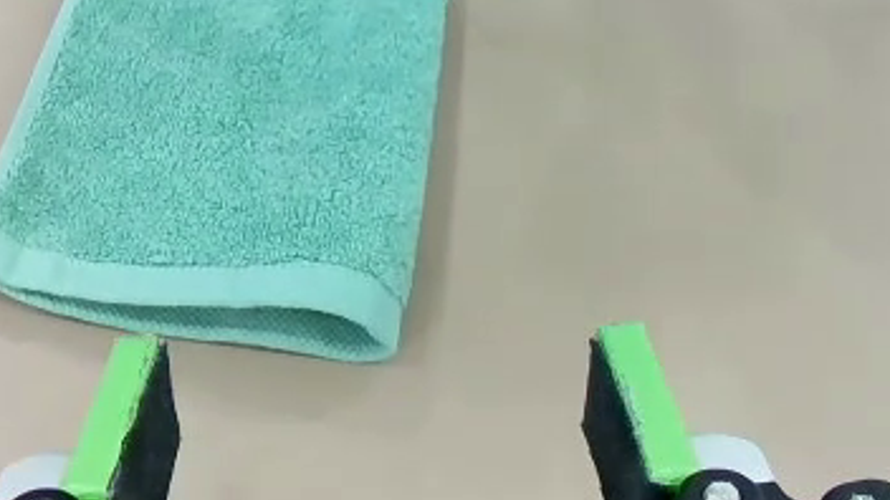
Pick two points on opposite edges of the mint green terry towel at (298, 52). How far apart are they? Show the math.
Physical span ≈ 17.5 cm
Edges: (59, 18), (439, 72)
Span in the image = √((439 - 59)² + (72 - 18)²) = 384 px
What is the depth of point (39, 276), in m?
0.323
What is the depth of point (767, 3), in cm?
44.5
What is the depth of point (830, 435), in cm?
30.2
